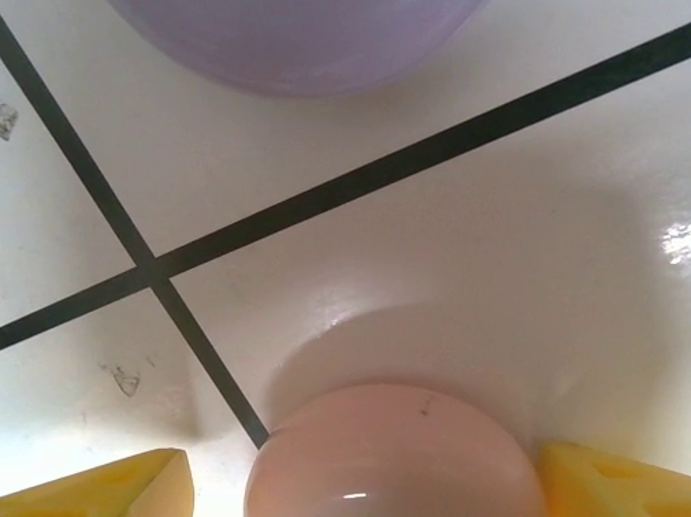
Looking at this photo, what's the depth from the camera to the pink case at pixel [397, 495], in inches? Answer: 3.0 inches.
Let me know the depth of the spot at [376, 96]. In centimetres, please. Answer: 7.2 centimetres.
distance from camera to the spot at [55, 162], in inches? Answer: Roughly 3.3 inches.
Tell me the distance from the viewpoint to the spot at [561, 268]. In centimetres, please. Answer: 7.8 centimetres.
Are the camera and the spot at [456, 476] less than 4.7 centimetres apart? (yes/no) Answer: No.
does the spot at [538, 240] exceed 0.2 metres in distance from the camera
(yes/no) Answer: No.
